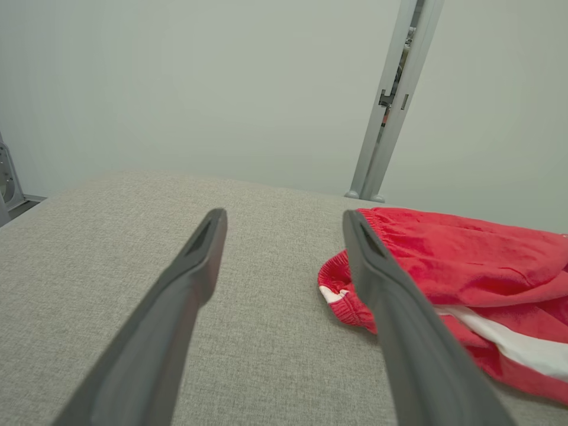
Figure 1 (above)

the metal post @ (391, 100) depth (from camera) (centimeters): 65.7
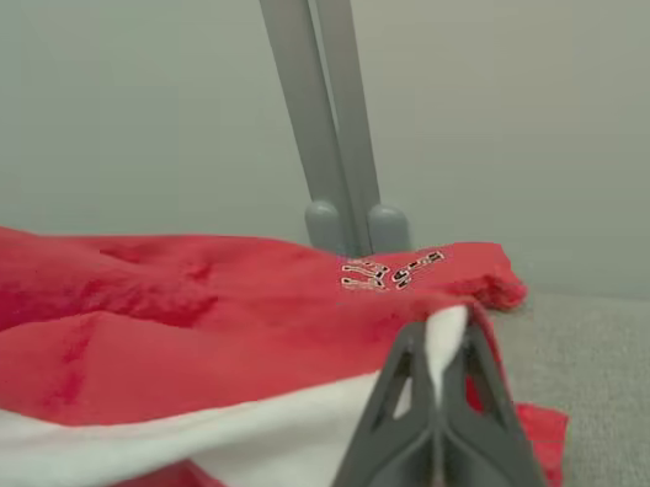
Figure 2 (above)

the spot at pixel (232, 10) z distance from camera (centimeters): 55.1
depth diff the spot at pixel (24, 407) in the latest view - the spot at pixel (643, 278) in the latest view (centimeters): -37.1
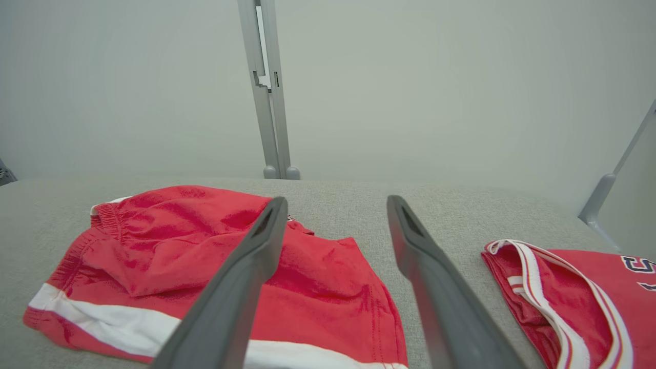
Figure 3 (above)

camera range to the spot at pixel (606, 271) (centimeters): 23.1
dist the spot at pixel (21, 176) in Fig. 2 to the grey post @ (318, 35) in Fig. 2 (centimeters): 41.9
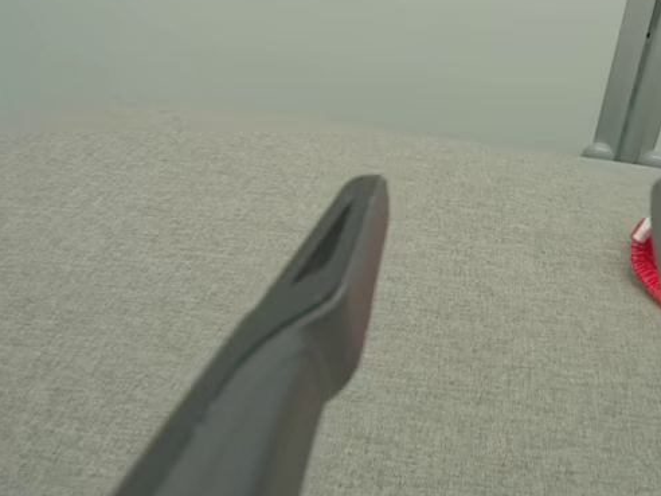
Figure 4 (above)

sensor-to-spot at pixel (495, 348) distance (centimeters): 27.5
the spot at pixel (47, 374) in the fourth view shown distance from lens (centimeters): 27.8
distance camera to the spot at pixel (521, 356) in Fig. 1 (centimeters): 20.1
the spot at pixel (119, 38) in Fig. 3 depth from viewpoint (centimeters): 60.5
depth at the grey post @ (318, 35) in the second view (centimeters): 53.7
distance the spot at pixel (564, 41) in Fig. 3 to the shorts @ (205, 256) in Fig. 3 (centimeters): 80.8
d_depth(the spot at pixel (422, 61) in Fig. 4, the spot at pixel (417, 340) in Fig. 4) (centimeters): 44.2
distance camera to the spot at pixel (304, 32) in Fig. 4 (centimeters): 73.6
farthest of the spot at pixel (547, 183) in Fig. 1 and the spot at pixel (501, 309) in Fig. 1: spot at pixel (547, 183) in Fig. 1
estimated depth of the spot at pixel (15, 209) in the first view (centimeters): 80.9
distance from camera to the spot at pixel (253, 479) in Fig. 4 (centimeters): 6.9
